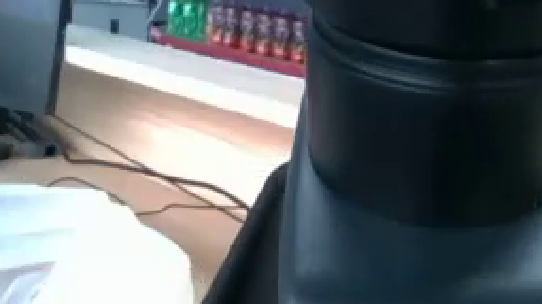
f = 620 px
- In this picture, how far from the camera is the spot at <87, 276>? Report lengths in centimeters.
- That's 47 centimeters.
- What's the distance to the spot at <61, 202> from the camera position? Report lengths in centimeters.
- Roughly 55 centimeters from the viewpoint.
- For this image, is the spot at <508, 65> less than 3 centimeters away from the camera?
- No.
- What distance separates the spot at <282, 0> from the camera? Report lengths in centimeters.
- The spot at <282, 0> sits about 234 centimeters away.
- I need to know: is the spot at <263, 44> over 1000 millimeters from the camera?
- Yes.
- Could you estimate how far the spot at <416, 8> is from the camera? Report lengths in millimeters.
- Roughly 60 millimeters.
